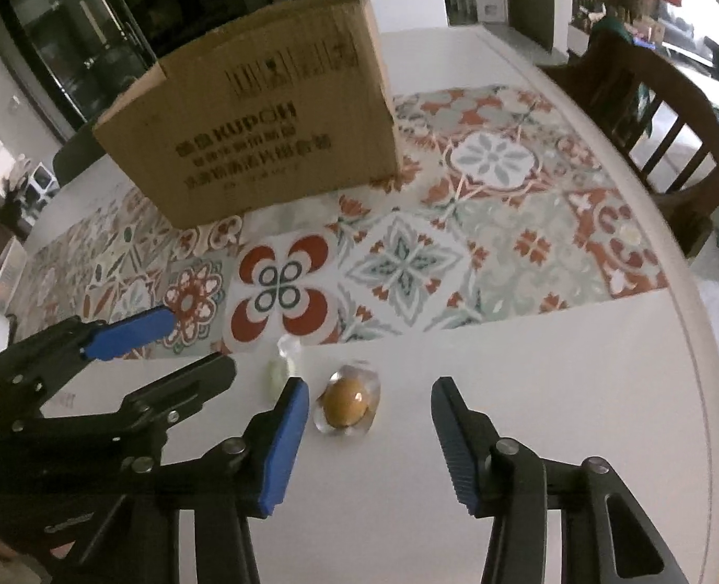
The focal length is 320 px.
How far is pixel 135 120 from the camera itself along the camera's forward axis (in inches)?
6.70

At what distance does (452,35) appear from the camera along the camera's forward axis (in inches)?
16.31

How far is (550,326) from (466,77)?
1.077 feet

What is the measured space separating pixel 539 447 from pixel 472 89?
362mm

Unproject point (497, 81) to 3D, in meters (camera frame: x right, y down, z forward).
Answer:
(0.166, -0.261, 0.307)

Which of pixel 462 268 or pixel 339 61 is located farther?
pixel 462 268

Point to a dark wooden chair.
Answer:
(679, 111)

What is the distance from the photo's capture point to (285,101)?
0.181m

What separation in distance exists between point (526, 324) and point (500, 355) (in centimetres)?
2.6

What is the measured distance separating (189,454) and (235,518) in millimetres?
173

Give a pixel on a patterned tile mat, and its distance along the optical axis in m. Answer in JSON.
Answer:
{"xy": [418, 252], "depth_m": 0.215}

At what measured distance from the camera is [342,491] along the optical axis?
153 millimetres

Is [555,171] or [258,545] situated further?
[555,171]

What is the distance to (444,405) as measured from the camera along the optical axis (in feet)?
0.329

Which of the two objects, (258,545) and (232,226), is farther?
(232,226)

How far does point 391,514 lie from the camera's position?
141 millimetres

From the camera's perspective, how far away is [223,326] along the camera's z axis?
22.5cm

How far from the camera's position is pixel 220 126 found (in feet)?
0.629

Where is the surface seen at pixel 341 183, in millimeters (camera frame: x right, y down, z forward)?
(-15, -89, 254)
